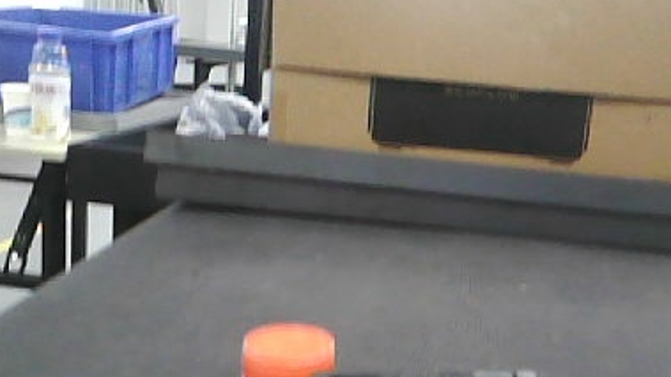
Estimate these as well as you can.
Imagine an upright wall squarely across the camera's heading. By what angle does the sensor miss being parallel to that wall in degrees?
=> about 13°
